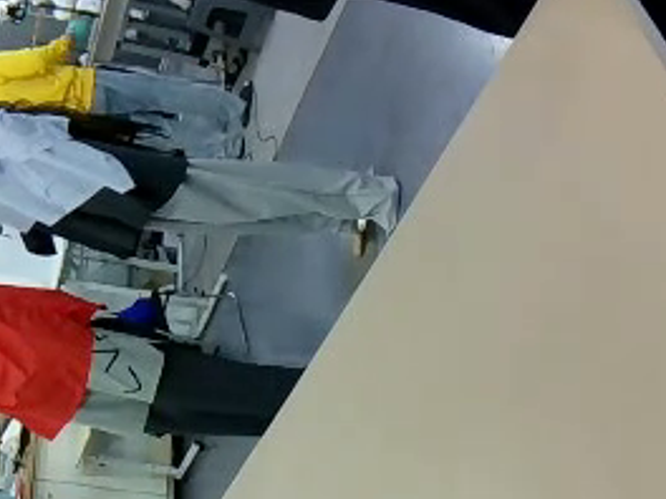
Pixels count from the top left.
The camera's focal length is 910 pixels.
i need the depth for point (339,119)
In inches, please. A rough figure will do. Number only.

139

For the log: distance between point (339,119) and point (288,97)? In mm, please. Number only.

760

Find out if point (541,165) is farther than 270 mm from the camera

yes

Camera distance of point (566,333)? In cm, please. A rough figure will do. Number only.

47

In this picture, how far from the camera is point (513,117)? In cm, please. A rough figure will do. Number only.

57

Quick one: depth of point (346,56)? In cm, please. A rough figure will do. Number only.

358

